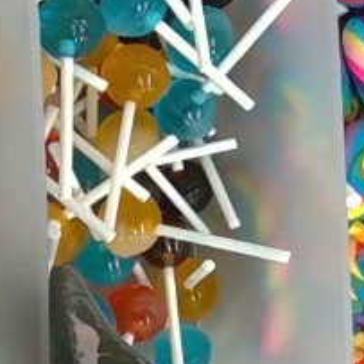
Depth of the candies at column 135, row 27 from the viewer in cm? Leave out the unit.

16.0

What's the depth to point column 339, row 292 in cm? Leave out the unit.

17.1

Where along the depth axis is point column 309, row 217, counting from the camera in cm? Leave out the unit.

17.4

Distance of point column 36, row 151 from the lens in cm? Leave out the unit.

12.4

